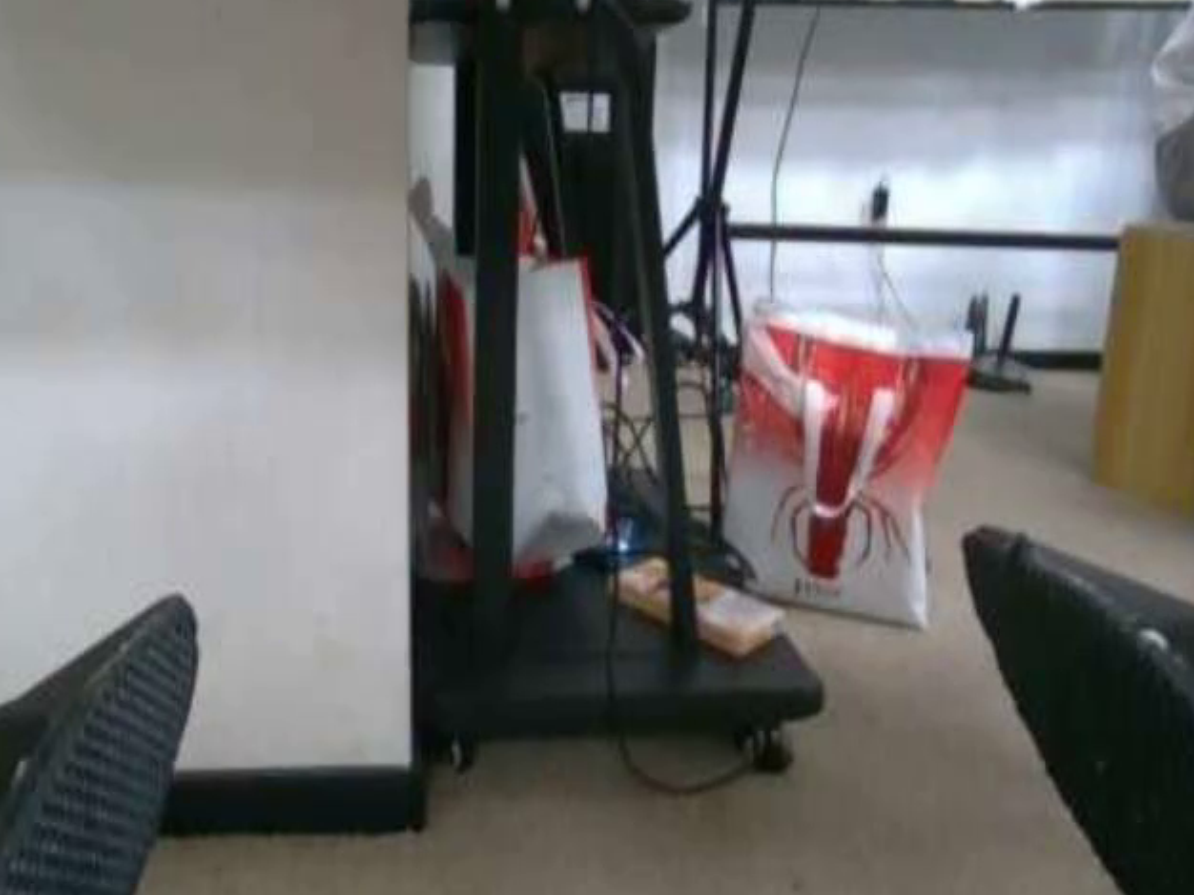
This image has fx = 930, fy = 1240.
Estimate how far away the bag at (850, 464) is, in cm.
120.2
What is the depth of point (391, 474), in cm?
78.7
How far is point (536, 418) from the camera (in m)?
1.010
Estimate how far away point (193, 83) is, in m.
0.702
